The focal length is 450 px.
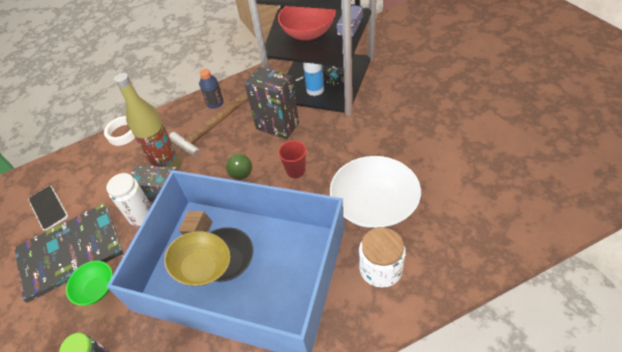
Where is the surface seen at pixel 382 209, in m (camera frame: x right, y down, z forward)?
(0.159, 0.077, 1.032)

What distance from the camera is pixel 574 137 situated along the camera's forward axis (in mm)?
1121

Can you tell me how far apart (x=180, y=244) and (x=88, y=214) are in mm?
321

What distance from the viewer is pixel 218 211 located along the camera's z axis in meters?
1.068

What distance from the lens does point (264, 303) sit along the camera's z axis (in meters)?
0.911

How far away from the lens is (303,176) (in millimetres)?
1118

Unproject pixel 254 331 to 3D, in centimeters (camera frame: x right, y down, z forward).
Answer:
(-10.3, 28.0, 78.6)

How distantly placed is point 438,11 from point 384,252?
95.7 centimetres

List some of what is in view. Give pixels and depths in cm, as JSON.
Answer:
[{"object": "bowl", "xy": [376, 192], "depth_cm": 106.4}, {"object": "box", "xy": [272, 101], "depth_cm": 111.0}]

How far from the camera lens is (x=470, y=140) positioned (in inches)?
45.02

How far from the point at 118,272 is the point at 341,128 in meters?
0.663

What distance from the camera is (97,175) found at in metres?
1.183

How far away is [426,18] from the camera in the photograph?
1.477m

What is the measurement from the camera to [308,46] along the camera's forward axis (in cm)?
117.8

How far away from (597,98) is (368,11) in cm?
61.0
